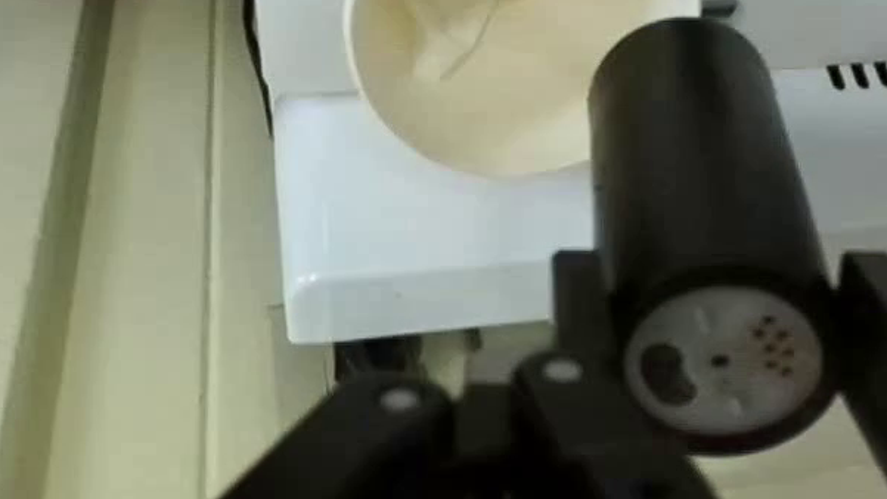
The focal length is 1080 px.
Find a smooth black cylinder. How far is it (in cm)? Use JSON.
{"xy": [704, 216], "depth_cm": 16.1}
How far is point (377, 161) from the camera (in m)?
0.40
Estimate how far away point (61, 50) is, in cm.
56.3
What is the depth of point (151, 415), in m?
0.41
